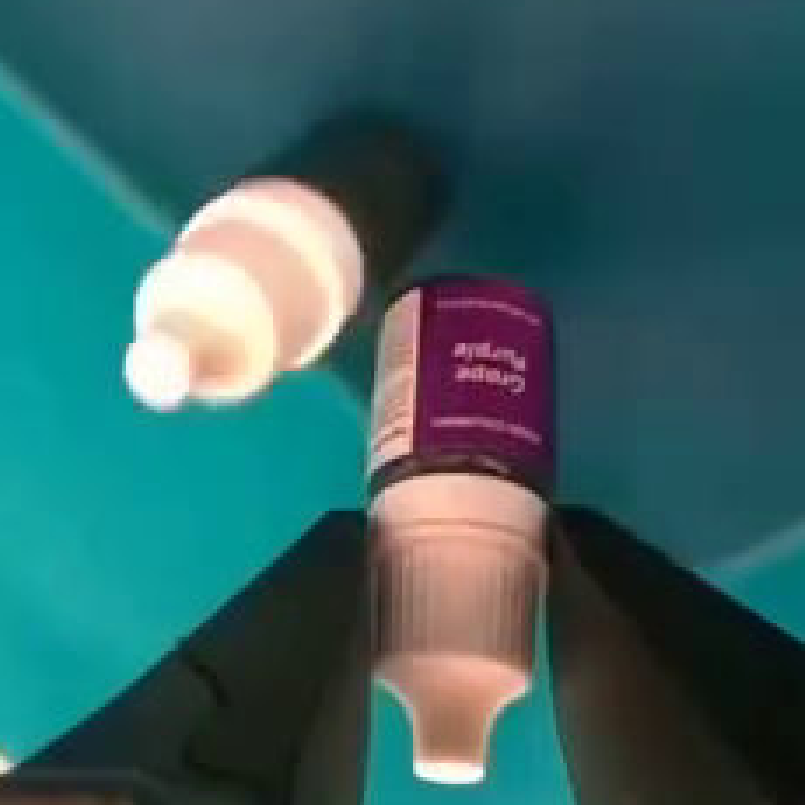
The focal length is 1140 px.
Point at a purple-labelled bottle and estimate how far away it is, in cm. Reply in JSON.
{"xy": [460, 393], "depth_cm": 10.5}
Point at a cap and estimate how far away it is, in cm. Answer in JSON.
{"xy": [453, 568], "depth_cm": 9.7}
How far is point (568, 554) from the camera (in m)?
0.094
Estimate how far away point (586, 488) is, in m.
0.147
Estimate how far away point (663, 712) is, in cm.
7.3
